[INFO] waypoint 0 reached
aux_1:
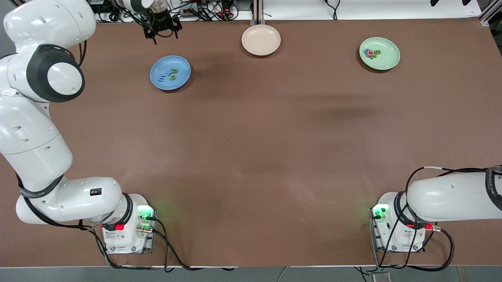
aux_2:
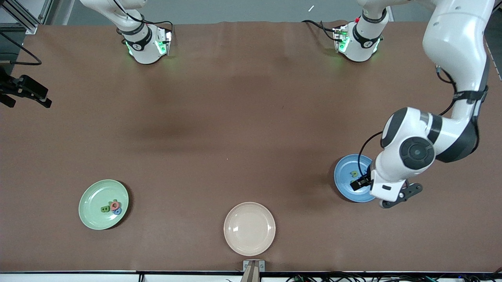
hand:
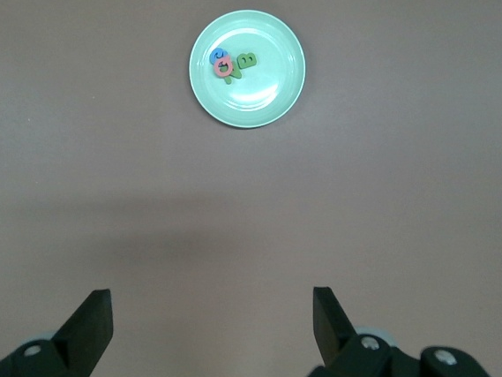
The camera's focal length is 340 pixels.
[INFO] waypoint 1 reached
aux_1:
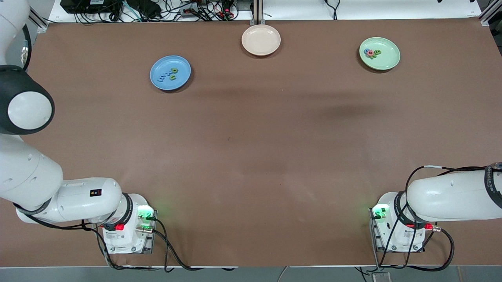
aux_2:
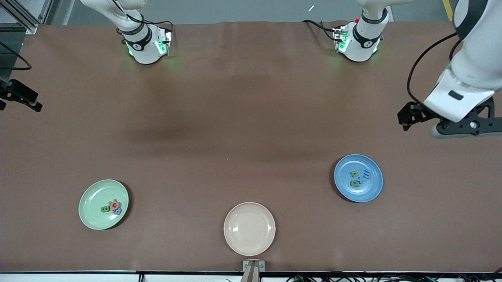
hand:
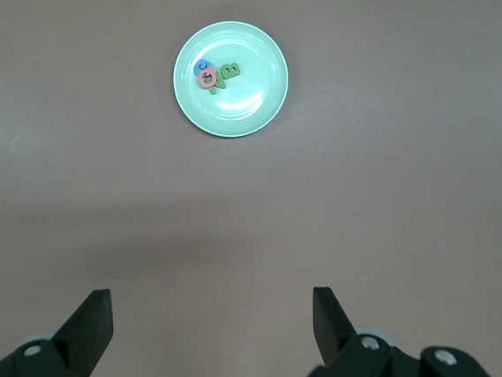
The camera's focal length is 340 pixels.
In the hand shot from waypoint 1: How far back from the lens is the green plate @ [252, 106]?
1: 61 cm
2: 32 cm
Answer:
1
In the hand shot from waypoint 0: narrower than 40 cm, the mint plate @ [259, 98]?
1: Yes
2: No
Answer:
1
